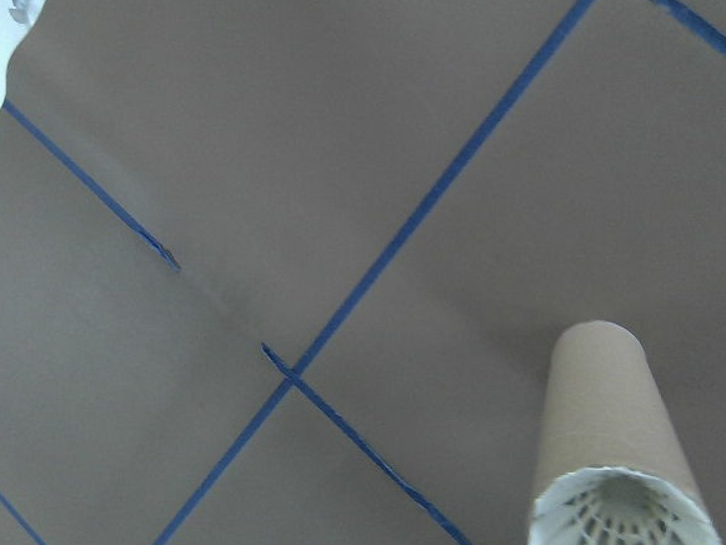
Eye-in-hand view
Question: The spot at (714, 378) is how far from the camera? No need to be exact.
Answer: 40 cm

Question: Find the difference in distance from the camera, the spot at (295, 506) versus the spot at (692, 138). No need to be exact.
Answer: 16 cm

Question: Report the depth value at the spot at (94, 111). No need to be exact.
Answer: 55 cm

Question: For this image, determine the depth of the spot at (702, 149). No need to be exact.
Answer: 39 cm

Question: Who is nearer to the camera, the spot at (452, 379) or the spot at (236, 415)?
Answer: The spot at (452, 379)

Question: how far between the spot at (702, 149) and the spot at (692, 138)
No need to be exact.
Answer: 1 cm

